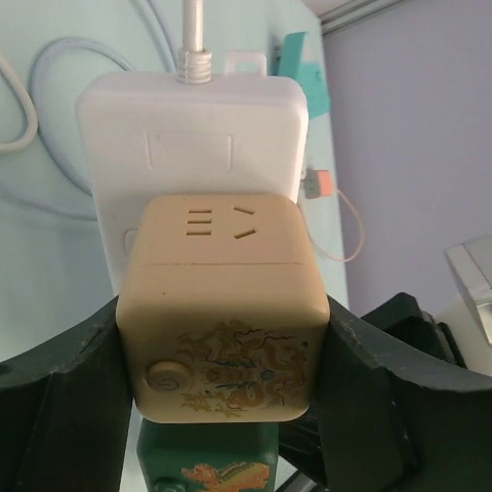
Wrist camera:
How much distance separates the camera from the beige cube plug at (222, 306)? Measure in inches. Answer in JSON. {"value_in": 4.1}
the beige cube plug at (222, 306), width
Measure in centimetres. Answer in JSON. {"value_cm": 5.6}
